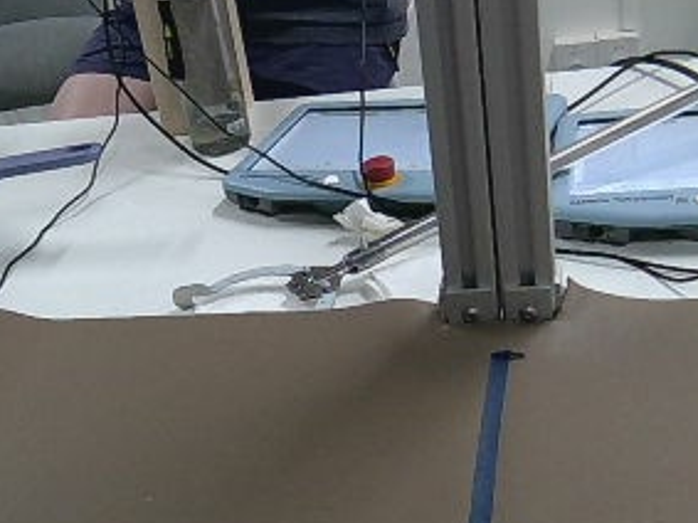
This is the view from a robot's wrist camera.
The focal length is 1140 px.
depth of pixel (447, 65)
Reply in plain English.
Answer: I'd estimate 0.609 m.
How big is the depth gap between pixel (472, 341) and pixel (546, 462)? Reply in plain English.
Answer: Close to 0.106 m.
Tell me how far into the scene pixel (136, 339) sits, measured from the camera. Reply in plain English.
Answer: 0.736 m from the camera.
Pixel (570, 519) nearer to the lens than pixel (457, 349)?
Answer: Yes.
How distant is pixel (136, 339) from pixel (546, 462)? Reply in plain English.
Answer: 0.292 m
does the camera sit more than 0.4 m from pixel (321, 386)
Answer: Yes.
